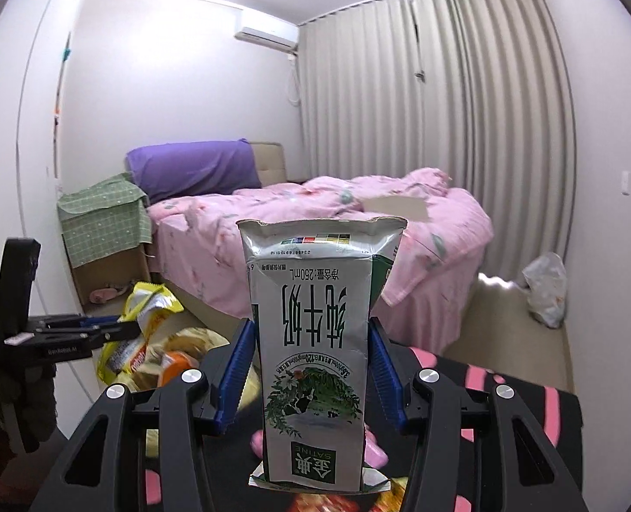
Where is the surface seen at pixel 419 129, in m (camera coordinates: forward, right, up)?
(2.025, 0.905, 1.097)

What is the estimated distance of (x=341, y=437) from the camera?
10.5 cm

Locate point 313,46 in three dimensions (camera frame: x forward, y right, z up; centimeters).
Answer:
(238.1, -0.4, 239.1)

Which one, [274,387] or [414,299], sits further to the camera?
[414,299]

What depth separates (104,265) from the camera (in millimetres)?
1546

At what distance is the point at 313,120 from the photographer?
2.700m

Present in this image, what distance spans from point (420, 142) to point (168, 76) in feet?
7.438

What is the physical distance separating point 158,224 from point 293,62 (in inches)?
98.20

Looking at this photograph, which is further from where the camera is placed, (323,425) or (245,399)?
(245,399)

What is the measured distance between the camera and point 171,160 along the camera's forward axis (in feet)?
5.844

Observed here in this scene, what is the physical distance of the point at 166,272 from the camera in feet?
5.084

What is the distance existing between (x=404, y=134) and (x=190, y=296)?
2131mm

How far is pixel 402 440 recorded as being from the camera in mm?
279

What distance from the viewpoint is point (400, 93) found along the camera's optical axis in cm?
201.3

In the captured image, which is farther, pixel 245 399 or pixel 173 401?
pixel 245 399

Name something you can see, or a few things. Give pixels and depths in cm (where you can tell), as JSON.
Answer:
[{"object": "trash bag", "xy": [187, 344], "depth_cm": 44.6}, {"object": "yellow wrapper", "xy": [148, 309], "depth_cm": 22.1}, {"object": "worktop", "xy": [525, 387]}, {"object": "flattened milk carton", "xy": [313, 348], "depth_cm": 11.0}]

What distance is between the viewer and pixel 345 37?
2121 millimetres

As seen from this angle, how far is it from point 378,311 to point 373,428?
0.294 meters
